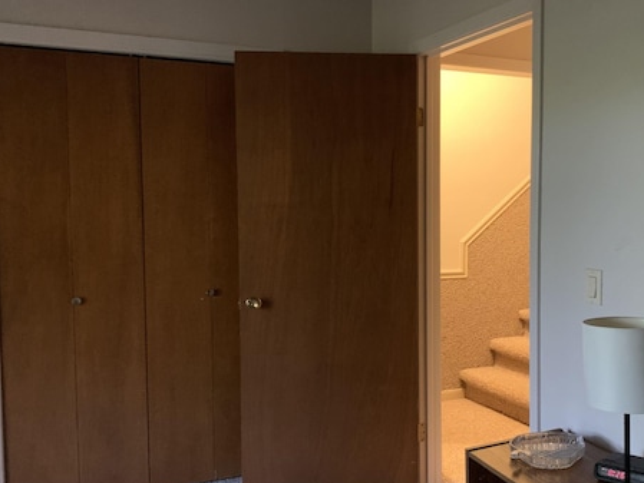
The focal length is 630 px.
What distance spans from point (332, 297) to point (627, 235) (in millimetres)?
1382

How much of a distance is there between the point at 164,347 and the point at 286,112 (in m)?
1.21

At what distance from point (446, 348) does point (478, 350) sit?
0.26 m

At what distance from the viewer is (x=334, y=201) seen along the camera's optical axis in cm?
280

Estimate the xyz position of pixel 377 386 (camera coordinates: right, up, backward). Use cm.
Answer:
(26, -67, -288)

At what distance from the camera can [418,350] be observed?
2915 millimetres

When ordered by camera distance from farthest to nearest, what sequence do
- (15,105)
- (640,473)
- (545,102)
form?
(15,105)
(545,102)
(640,473)

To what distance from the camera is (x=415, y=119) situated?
111 inches

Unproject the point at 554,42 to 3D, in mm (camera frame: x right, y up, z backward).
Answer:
(770, 661, -2026)

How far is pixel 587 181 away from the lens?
191cm

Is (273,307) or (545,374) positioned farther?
(273,307)

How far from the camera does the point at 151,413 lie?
294cm

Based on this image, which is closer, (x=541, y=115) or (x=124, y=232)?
(x=541, y=115)

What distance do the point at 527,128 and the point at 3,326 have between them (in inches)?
143

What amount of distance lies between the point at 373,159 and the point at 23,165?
4.87 feet

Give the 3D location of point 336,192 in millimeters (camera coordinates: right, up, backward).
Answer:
(67, 218, -2799)

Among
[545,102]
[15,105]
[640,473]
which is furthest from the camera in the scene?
[15,105]

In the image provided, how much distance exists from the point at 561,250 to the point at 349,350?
1162 millimetres

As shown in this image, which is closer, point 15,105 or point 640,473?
point 640,473

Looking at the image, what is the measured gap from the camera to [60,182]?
9.10ft

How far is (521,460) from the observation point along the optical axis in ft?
5.85

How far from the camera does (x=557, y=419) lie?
208 cm

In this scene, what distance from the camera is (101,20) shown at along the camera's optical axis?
2772 millimetres
